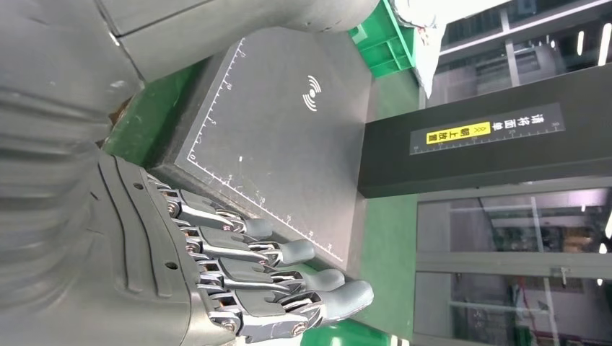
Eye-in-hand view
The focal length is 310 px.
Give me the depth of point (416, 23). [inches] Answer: 22.4 inches or so.
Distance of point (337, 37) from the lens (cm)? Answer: Roughly 47.2 centimeters from the viewpoint.
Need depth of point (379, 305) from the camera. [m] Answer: 0.510 meters from the camera.
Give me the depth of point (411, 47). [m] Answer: The camera is 0.553 meters from point (411, 47).
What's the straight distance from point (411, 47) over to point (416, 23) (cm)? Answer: About 5.5 centimeters apart.
